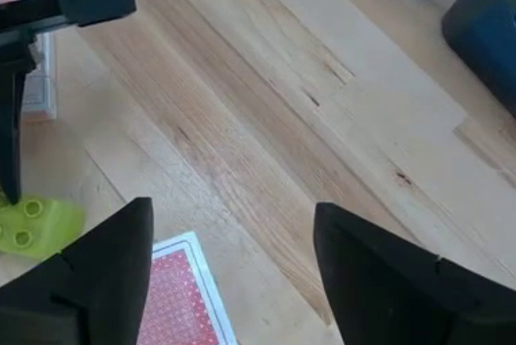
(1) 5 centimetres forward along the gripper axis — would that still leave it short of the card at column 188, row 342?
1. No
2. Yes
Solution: 2
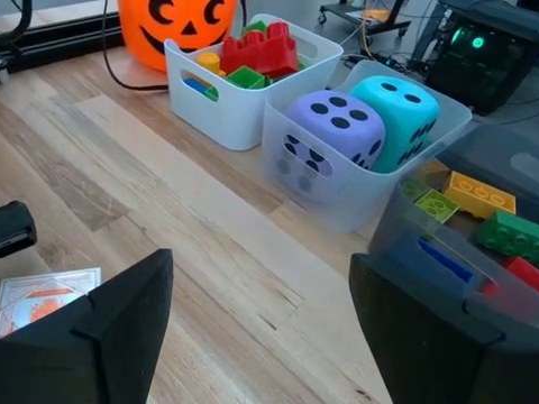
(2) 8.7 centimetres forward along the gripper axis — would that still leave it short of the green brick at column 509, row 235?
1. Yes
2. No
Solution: 1
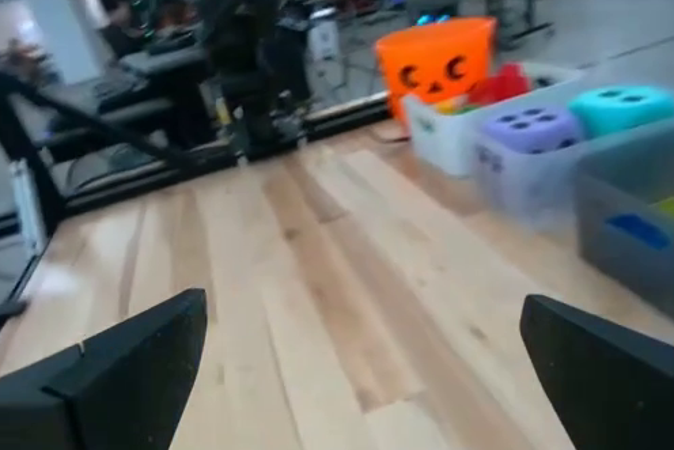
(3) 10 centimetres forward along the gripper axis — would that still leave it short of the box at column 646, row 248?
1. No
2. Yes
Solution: 2
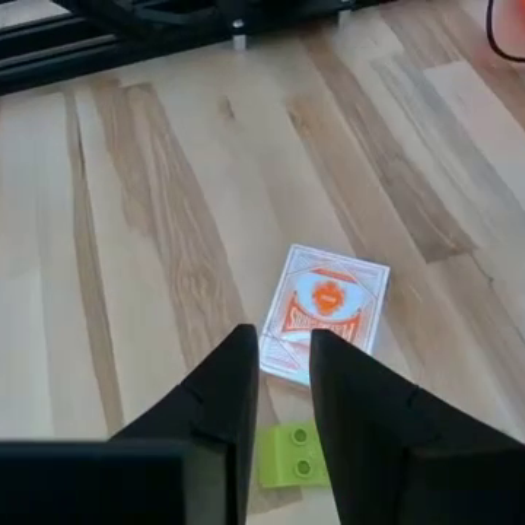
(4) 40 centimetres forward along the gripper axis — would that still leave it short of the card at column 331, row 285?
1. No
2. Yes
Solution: 1
